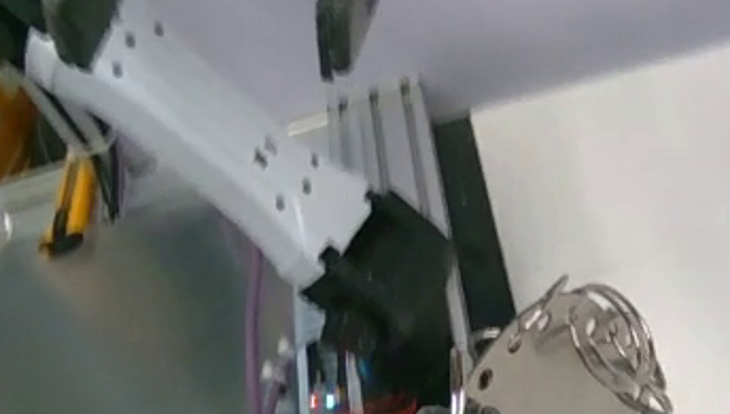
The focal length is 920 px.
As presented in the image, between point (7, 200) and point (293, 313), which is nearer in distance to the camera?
point (293, 313)

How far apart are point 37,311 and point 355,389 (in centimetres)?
31.5

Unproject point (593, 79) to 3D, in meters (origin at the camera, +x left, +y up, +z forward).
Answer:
(-0.198, 0.109, 0.790)

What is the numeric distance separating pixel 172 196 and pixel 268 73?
0.139 m

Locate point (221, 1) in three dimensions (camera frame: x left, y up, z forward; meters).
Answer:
(0.115, 0.167, 0.799)

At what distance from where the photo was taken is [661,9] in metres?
0.803

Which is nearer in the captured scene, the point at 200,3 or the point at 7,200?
the point at 200,3

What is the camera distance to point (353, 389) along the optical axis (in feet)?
2.095

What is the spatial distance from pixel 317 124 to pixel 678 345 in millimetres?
408

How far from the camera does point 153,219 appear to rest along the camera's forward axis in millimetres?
833

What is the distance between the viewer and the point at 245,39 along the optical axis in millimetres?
824

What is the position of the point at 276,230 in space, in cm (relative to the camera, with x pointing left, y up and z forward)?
(5.0, -1.5, 54.8)

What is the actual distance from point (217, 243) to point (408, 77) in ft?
0.740

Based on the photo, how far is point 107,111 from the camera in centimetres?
54.1

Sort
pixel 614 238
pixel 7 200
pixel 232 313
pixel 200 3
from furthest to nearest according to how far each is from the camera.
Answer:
pixel 7 200, pixel 200 3, pixel 232 313, pixel 614 238

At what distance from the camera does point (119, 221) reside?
0.846 meters

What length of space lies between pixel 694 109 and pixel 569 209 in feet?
0.458

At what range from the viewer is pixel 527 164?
2.436 feet

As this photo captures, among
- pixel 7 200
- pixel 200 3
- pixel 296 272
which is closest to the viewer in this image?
pixel 296 272

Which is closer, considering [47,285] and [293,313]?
[293,313]

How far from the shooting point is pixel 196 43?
82.5 cm

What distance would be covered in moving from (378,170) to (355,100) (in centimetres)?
10.3

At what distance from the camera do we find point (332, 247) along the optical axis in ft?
1.835
